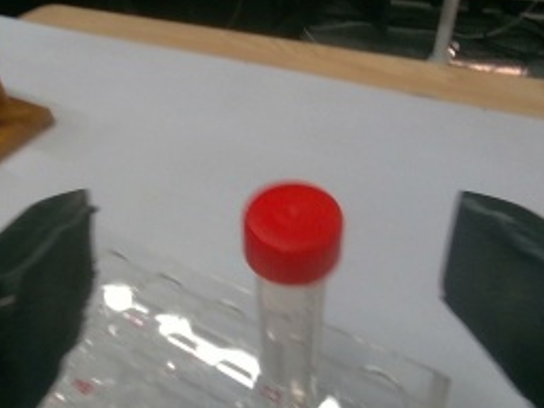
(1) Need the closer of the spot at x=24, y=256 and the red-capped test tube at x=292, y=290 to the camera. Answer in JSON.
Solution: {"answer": "spot at x=24, y=256"}
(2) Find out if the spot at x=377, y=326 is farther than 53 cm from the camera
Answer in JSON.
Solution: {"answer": false}
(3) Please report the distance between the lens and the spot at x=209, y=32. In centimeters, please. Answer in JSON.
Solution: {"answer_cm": 52.4}
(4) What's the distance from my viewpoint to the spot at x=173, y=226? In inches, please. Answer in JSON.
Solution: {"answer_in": 10.7}
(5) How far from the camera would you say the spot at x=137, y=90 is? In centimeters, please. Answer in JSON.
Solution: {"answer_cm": 39.6}
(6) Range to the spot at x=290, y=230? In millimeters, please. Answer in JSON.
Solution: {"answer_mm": 92}
